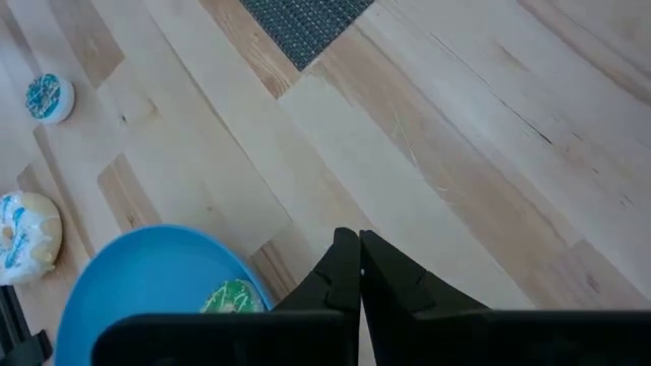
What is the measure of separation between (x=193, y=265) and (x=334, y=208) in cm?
11.3

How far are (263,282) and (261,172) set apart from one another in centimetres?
7.9

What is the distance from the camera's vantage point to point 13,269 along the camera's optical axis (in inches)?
10.99

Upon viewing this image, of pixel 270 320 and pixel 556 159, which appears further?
pixel 556 159

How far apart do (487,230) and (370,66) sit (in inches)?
5.13

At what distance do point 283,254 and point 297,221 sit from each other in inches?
1.02

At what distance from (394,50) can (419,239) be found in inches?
5.00

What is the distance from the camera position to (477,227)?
0.195 meters

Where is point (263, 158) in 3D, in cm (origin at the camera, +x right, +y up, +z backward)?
(-4.7, 2.0, -24.6)

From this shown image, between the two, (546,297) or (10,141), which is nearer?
(546,297)

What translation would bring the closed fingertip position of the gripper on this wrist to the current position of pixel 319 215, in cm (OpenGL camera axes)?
(-1.5, -0.2, -11.8)

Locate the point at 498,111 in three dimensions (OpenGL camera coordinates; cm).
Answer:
(10.4, 4.4, -19.8)

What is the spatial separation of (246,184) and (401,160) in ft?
0.377

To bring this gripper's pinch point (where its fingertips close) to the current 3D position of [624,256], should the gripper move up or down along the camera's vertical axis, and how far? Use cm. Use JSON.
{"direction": "down", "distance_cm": 1.9}

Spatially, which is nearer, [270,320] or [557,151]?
[270,320]

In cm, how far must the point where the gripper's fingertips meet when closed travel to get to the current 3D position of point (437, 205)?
11.1

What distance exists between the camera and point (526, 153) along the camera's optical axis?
0.191m

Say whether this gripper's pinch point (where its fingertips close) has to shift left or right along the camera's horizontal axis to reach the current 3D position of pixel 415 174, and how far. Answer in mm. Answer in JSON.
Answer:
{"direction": "right", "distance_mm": 46}

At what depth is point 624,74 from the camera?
0.180 metres

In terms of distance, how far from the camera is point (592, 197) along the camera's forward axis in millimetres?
178

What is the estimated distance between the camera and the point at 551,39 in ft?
0.633

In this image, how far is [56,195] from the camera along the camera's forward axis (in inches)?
12.41

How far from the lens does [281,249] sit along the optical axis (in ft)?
0.768

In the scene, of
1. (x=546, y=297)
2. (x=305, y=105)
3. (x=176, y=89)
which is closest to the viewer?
(x=546, y=297)

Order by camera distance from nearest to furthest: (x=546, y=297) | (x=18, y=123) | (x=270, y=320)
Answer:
(x=270, y=320) < (x=546, y=297) < (x=18, y=123)

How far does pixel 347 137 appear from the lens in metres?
0.227

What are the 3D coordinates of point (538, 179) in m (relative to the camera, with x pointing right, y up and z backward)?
(0.121, 0.003, -0.188)
